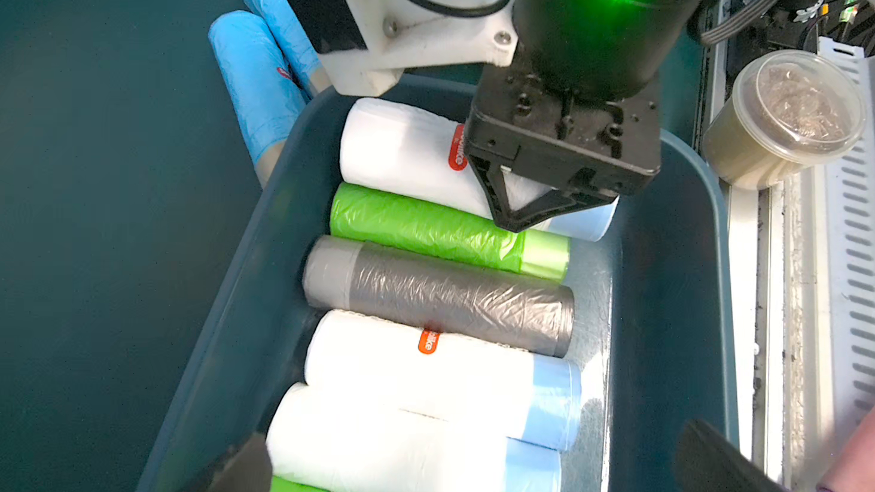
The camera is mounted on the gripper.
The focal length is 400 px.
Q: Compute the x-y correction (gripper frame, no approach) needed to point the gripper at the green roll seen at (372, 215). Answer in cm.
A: left 5.7, down 3.0
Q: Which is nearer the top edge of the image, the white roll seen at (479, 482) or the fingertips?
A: the fingertips
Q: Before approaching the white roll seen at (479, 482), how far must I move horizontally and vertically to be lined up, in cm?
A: right 0.7, down 11.0
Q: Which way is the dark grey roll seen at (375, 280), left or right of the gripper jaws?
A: left
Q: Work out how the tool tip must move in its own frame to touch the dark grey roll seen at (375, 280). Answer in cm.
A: left 5.1, down 5.3, forward 12.5
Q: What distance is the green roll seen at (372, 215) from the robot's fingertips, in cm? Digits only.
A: 16.8
